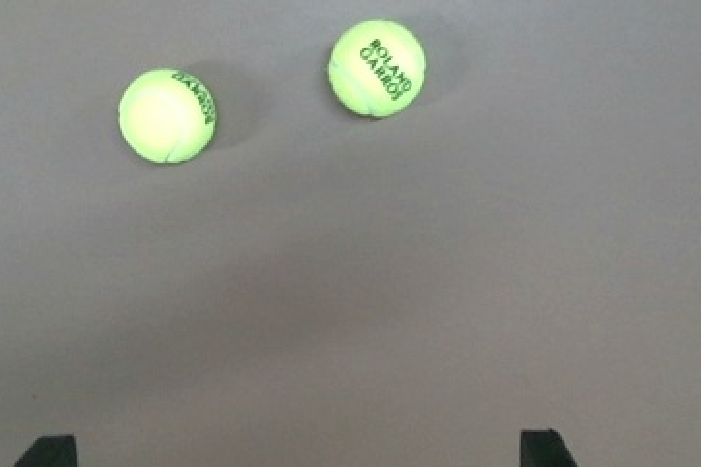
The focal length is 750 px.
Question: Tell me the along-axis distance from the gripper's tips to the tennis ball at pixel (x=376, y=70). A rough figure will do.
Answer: 14 in

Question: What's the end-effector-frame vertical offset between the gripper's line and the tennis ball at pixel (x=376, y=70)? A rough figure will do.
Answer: 3 in up

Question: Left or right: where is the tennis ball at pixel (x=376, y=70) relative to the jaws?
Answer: right

